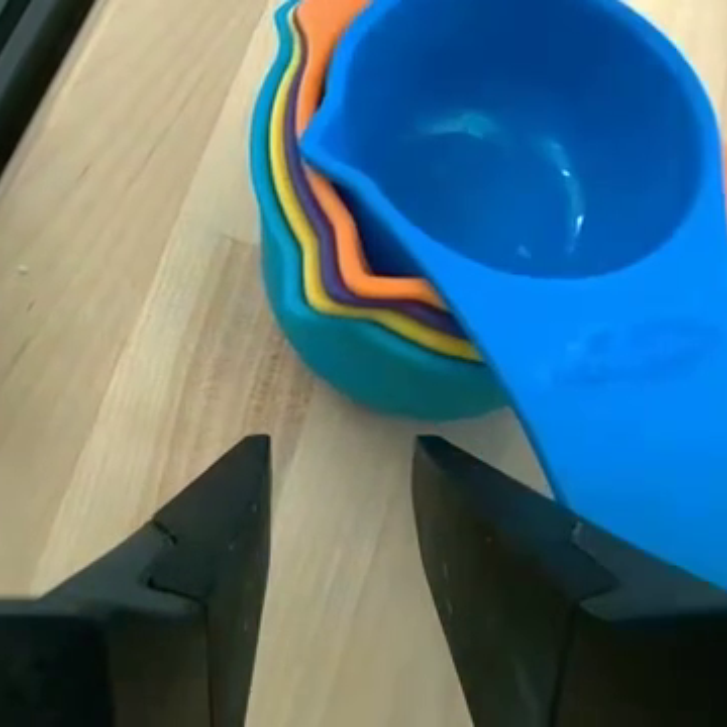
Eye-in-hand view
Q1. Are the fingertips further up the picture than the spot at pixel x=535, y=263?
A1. no

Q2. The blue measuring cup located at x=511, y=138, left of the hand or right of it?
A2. right

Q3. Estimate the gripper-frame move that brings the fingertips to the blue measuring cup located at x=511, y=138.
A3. 3.3 cm right; 5.2 cm up; 3.9 cm forward

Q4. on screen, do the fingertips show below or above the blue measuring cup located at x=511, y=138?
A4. below

